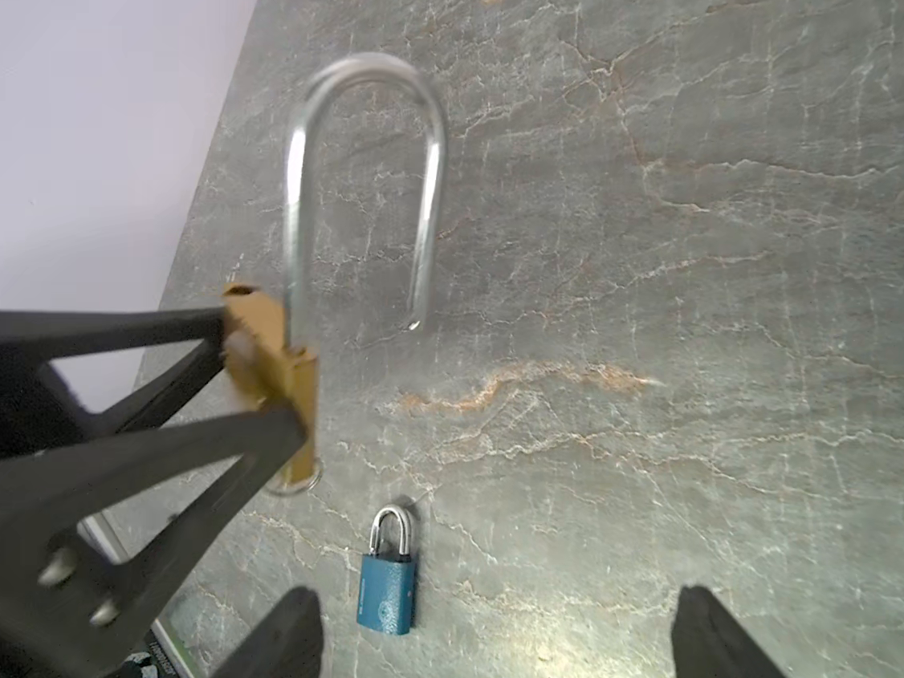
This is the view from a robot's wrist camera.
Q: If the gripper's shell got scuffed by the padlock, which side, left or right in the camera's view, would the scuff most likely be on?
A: left
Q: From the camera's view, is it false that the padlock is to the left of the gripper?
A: no
